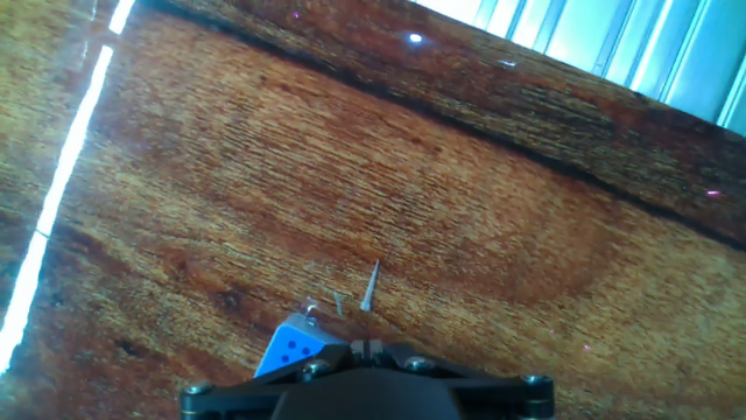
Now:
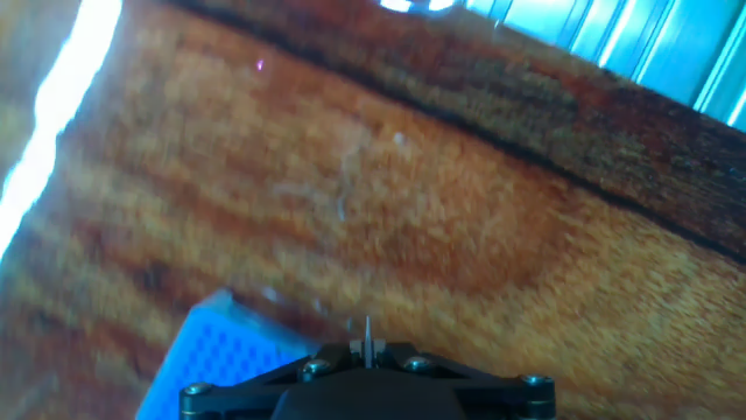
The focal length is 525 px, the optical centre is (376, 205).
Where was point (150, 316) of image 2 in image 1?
[229, 339]
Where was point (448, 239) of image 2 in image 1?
[504, 253]
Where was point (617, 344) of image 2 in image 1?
[669, 348]
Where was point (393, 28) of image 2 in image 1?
[448, 63]
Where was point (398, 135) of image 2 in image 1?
[454, 158]
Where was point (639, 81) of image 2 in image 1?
[667, 102]
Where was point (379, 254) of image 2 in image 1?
[441, 270]
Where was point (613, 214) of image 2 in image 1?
[655, 222]
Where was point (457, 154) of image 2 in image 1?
[509, 173]
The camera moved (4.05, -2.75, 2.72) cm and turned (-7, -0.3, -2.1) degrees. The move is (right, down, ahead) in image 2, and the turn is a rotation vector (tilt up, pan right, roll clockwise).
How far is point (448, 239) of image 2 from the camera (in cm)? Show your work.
Match in image 1: (504, 253)
Lens distortion: small
With the camera's turn undone = (504, 253) rotated by (7, 0.3, 2.1) degrees = (506, 193)
Disparity in x = 506 - 448 = 58 px
Pixels from centre = 506 - 376 = 130 px
Depth = (focal length * move right - pixels from centre * move ahead) / disparity = (525 * 4.05 - 130 * 2.72) / 58 = (2126.25 - 353.6) / 58 = 1772.65 / 58 = 30.6 cm
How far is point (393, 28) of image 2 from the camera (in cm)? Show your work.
Match in image 1: (448, 63)
Lens distortion: small
With the camera's turn undone = (448, 63) rotated by (7, 0.3, 2.1) degrees = (460, -6)
Disparity in x = 460 - 393 = 67 px
Pixels from centre = 460 - 376 = 84 px
Depth = (focal length * move right - pixels from centre * move ahead) / disparity = (525 * 4.05 - 84 * 2.72) / 67 = (2126.25 - 228.48) / 67 = 1897.77 / 67 = 28.3 cm
